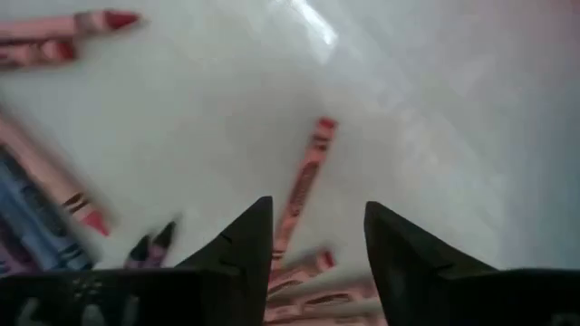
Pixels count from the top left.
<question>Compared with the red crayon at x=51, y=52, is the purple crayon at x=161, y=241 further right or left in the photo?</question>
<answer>right</answer>
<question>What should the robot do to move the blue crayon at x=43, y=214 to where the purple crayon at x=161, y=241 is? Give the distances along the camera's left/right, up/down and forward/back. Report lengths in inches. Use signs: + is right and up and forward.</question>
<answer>2.0, -0.7, 0.6</answer>
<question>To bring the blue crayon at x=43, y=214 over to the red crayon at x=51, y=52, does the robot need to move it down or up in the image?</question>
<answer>up</answer>
